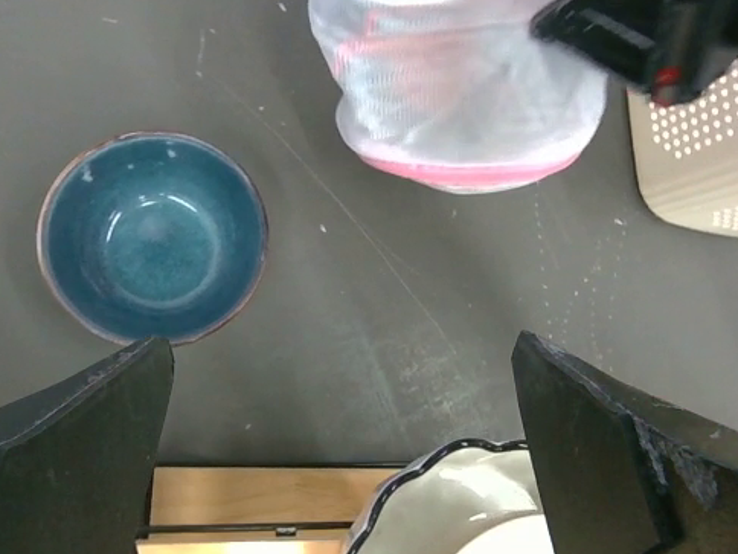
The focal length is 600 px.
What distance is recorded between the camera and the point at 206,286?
1.398 ft

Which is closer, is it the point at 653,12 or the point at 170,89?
the point at 653,12

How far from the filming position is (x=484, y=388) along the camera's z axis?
1.618ft

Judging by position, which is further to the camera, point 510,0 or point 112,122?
point 112,122

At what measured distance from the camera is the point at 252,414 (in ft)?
1.433

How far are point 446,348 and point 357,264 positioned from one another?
0.099m

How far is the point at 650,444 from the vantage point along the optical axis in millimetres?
85

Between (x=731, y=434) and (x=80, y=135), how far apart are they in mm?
449

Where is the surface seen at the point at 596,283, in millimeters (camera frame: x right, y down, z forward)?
(200, 5, 536)

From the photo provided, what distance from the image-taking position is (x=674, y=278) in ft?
1.838

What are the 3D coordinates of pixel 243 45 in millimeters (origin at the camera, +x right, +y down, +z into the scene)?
(-101, -186, 471)

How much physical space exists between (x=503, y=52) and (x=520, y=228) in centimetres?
21.3

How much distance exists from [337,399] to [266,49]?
11.17 inches

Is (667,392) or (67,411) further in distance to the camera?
(667,392)

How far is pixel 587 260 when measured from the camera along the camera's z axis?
53.6cm

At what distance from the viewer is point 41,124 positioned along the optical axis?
41.9cm

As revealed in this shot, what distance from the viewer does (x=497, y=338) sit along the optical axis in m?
0.502

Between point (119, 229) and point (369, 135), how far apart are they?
194 mm

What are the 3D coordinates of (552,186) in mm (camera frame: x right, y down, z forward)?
(162, -80, 535)

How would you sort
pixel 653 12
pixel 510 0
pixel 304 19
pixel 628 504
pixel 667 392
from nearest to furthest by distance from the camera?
pixel 628 504, pixel 653 12, pixel 510 0, pixel 304 19, pixel 667 392

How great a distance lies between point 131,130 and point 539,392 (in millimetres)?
398

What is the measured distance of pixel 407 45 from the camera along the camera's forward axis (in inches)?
13.09

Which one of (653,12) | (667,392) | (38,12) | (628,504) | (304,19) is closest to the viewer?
(628,504)
